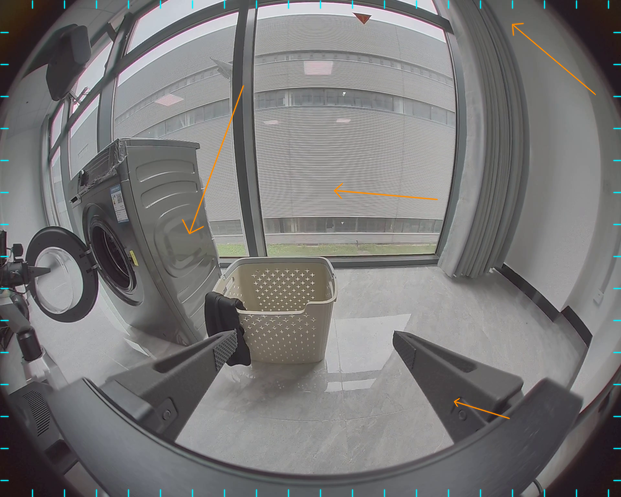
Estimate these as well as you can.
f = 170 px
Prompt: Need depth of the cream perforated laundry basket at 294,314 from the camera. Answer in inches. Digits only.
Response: 17.3

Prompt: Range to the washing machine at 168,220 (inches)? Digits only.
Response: 19.0

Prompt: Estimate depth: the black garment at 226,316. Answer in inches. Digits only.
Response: 16.0

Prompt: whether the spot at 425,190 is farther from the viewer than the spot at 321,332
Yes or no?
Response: Yes.

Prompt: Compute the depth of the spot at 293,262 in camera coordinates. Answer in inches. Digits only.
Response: 25.8

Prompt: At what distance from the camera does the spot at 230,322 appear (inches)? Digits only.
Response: 16.2

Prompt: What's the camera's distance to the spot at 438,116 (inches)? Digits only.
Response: 31.8

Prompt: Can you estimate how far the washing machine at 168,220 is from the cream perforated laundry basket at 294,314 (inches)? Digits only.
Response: 21.4

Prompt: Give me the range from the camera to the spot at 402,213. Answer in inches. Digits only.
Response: 44.6

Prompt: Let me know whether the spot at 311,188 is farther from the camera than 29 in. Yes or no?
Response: Yes.

